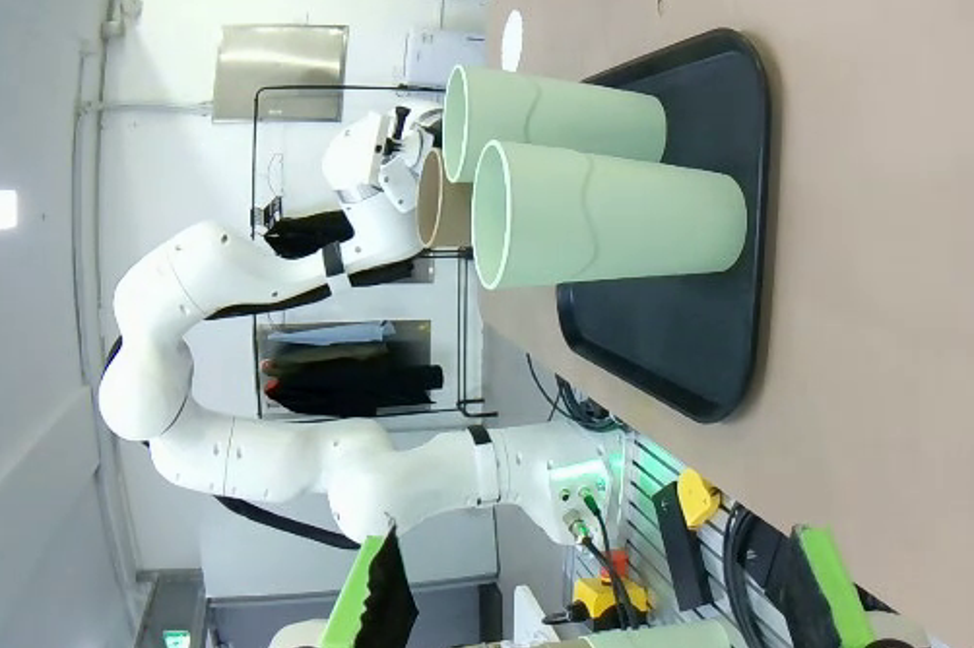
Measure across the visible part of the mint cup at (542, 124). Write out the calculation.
Actual size ~ 16.8 cm
Edges: (445, 124), (664, 124)
Size in the image = 664 - 445 = 219 px
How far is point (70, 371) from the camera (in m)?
3.129
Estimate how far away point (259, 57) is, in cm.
360.3
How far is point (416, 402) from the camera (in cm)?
407.0
